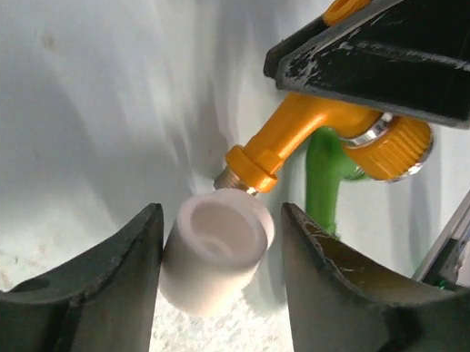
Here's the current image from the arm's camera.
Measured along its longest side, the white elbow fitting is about 4.7cm.
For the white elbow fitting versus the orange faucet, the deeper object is the orange faucet.
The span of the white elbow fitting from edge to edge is 3.0cm.
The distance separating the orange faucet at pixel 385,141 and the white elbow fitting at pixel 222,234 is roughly 9.1cm.
